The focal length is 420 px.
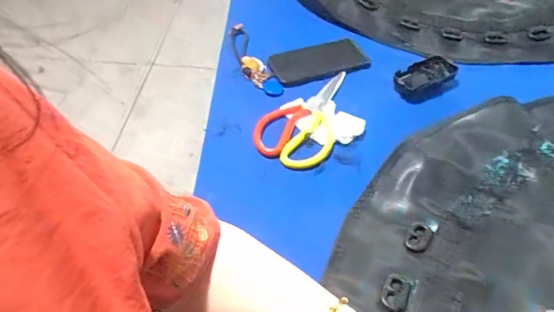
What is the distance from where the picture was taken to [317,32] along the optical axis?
2.670 feet

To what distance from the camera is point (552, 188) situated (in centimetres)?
51.7

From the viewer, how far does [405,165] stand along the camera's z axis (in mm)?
552

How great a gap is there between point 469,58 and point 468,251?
1.353 feet

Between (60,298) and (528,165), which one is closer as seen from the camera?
(60,298)

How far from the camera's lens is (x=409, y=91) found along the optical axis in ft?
2.169

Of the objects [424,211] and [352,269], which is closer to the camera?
[352,269]

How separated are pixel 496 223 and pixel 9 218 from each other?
482 millimetres

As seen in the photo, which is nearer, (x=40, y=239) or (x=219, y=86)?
(x=40, y=239)

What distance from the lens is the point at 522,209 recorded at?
0.491 meters

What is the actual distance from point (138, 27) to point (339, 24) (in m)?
1.686

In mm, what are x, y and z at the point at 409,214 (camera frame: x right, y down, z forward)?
(162, 71, 509)

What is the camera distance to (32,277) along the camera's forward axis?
0.228 meters

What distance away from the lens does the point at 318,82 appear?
2.243ft

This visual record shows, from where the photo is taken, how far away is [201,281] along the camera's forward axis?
0.380 meters

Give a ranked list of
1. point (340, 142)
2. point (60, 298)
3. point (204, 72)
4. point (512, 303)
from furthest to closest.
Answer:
point (204, 72)
point (340, 142)
point (512, 303)
point (60, 298)

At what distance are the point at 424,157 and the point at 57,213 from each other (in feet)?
1.485

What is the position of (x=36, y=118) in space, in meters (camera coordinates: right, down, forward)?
(-0.150, -0.023, 0.259)

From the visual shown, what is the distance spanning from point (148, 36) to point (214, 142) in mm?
1702

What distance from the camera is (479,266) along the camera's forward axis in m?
0.460

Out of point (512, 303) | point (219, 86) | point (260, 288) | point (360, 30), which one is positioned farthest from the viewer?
point (360, 30)

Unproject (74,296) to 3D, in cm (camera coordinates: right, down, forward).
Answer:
(-11.9, 8.3, 24.4)

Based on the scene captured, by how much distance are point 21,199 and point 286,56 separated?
1.765ft
